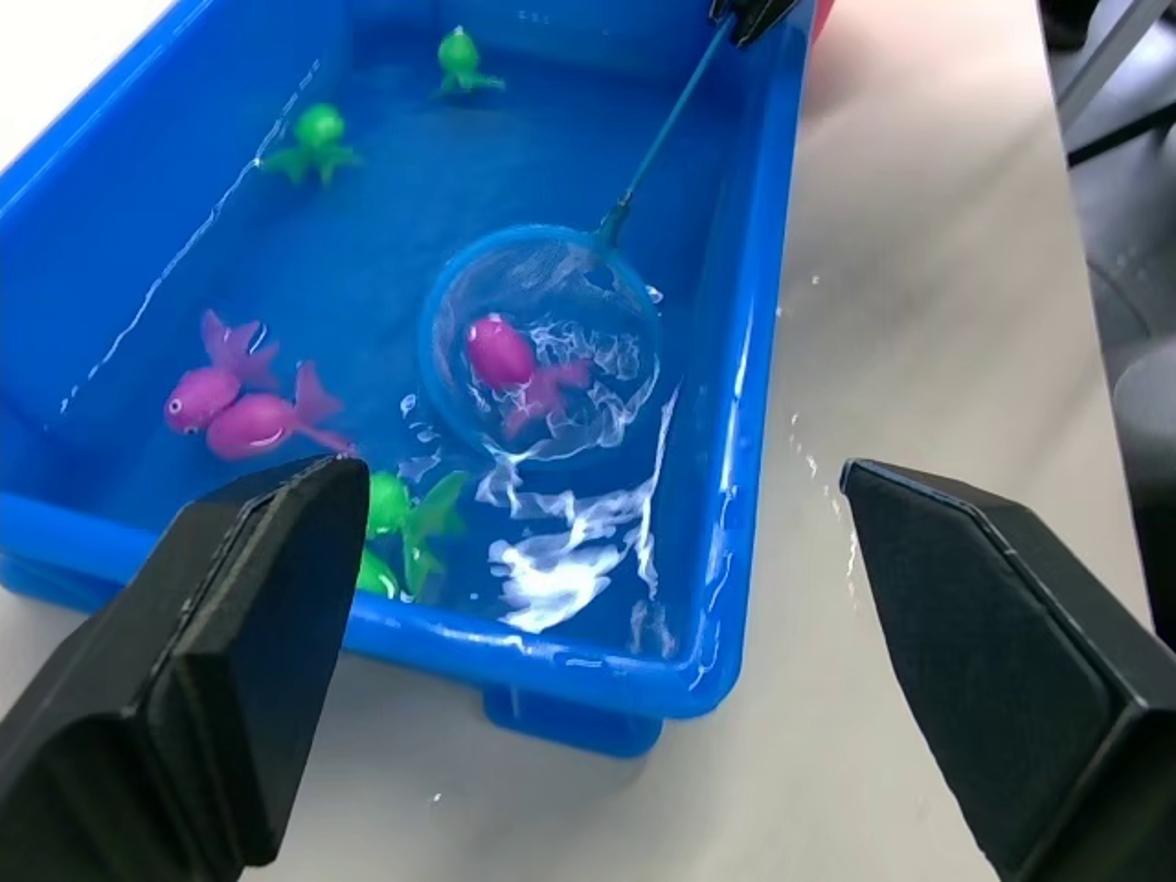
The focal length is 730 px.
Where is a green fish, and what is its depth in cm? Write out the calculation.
Pixel: (320, 147)
Endpoints: (290, 178), (345, 124)
Apparent size = √((345 − 290)² + (178 − 124)²) = 77 px
True size ≈ 2.8 cm
Depth = focal length × true size / apparent size = 730 × 2.8 / 77 = 26.5 cm
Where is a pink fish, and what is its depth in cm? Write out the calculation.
Pixel: (500, 353)
Endpoints: (514, 327), (556, 416)
Apparent size = √((556 − 514)² + (416 − 327)²) = 98 px
True size ≈ 2.9 cm
Depth = focal length × true size / apparent size = 730 × 2.9 / 98 = 21.6 cm
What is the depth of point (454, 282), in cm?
21.3
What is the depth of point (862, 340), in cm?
26.4
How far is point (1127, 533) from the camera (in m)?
0.234
